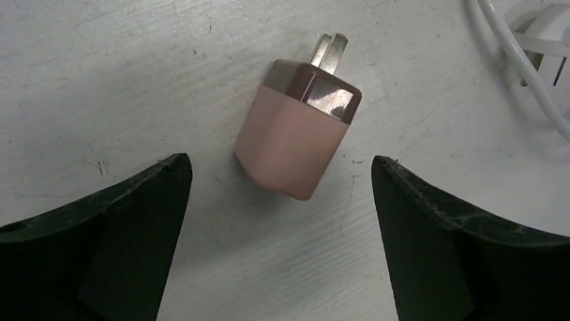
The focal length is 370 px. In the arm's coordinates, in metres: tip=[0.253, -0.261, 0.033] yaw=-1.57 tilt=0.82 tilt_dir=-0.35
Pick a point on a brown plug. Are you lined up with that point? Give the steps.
Brown plug: pixel (301, 114)
Spot straight below the gripper: (279, 164)
Error right in the image ≈ 0.002 m
Error up in the image ≈ 0.022 m
Image right, in the arm's axes = (cos(yaw), sin(yaw)) = (cos(-1.57), sin(-1.57)) = (0.001, -1.000)
Image up, in the arm's axes = (-sin(yaw), cos(yaw)) = (1.000, 0.001)
Move = error right × image right + error up × image up = 0.002 × (0.001, -1.000) + 0.022 × (1.000, 0.001) = (0.022, -0.002) m
New position = tip + move = (0.253, -0.261) + (0.022, -0.002) = (0.275, -0.263) m
Distance to move = √(0.022² + (-0.002)²) = 0.022 m
Lined up (within 0.02 m)? 0.022 ≥ 0.02, so no
